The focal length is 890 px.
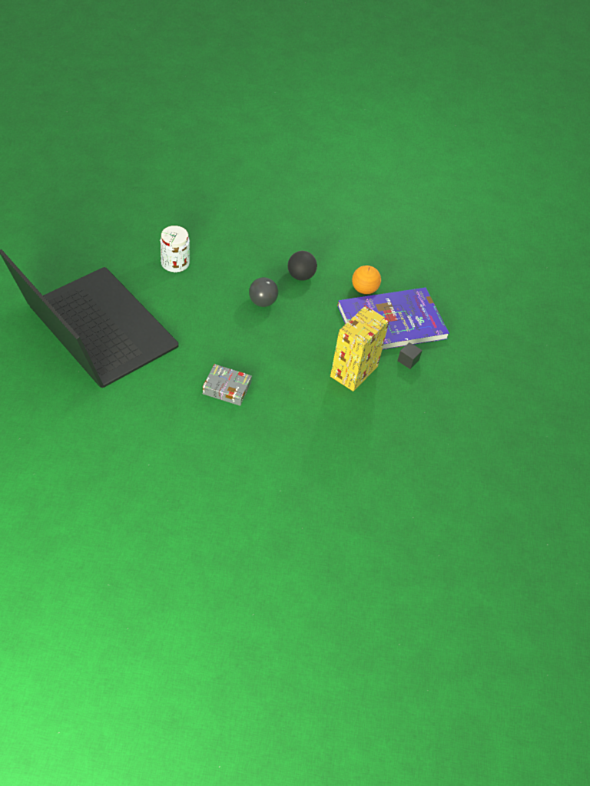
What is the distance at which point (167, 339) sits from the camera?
2072 millimetres

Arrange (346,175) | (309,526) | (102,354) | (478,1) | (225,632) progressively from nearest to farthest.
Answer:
(225,632)
(309,526)
(102,354)
(346,175)
(478,1)

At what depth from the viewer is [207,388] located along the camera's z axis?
6.489 ft

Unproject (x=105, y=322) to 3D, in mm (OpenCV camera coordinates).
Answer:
(-442, -164, 2086)

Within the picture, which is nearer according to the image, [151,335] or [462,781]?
[462,781]

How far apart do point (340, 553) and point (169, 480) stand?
1.262 feet

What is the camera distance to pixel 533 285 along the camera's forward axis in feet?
7.586

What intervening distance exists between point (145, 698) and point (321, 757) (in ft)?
1.058

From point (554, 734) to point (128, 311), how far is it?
128.4 cm

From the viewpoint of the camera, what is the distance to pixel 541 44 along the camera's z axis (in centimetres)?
305.5

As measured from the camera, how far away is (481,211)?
247.8 centimetres

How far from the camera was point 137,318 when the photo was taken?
82.78 inches

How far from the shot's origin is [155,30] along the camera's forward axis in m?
2.893

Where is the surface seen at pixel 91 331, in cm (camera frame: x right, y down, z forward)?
(-47.1, -14.1, 206.3)

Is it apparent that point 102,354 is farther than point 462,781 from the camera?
Yes

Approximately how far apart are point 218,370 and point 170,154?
0.815m

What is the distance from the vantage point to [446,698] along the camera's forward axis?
1620 millimetres
